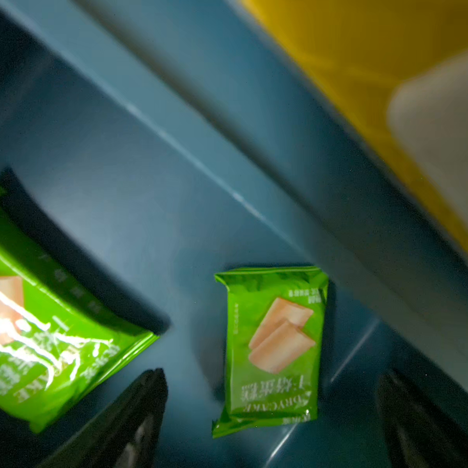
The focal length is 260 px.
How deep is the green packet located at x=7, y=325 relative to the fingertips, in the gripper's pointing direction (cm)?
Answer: 0.9 cm
